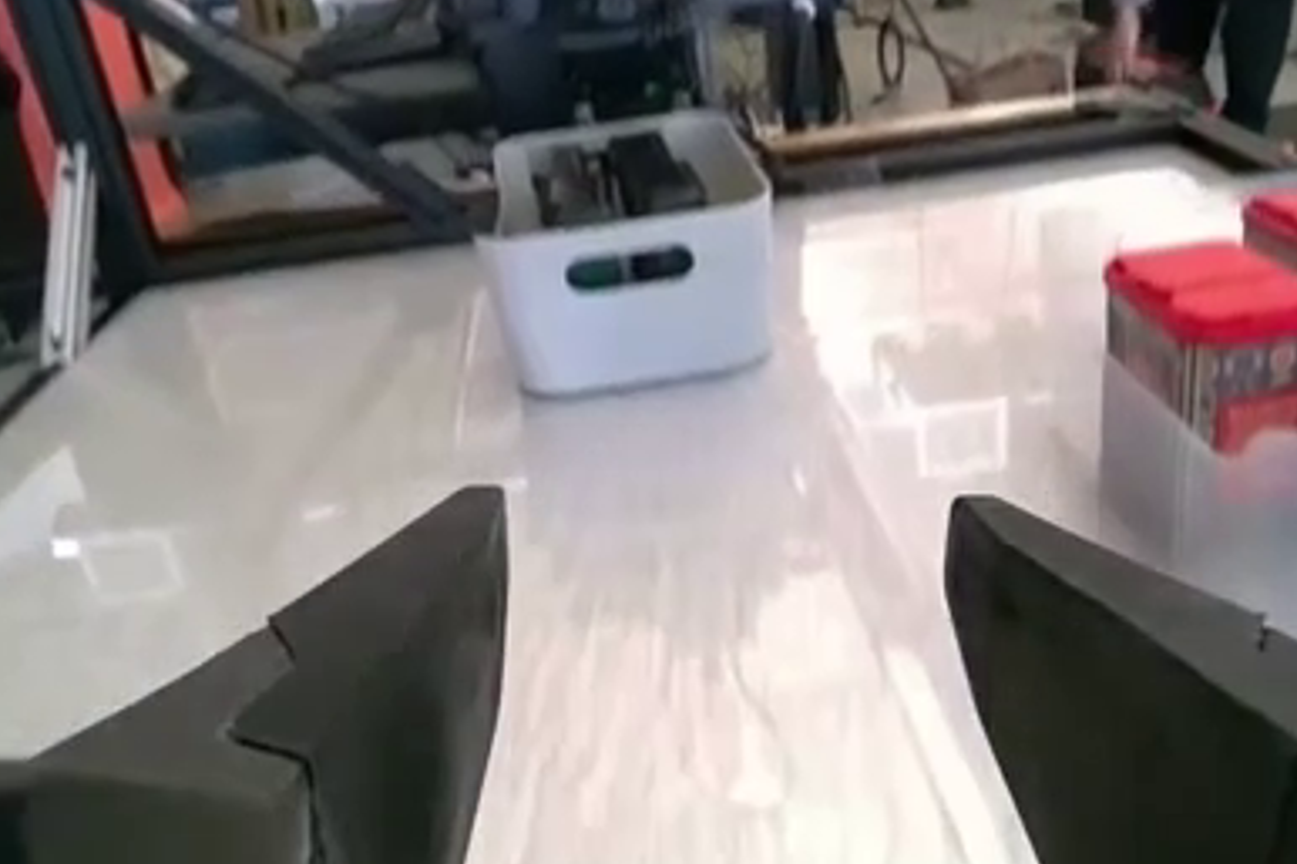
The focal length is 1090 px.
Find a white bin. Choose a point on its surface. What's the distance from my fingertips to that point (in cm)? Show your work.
Where the fingertips would meet: pixel (735, 534), depth ~ 10.9 cm
White bin: pixel (619, 290), depth ~ 51.5 cm
Forward = object depth - fingertip depth = 51.5 - 10.9 = 40.6 cm
Right of the fingertips ~ -1.5 cm
Down from the fingertips ~ -4.6 cm
Total distance = sqrt(forward**2 + right**2 + down**2) = sqrt(40.6**2 + (-1.5)**2 + (-4.6)**2) = 40.9 cm
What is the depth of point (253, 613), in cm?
39.4
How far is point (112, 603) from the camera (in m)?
0.412
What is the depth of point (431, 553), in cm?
8.9
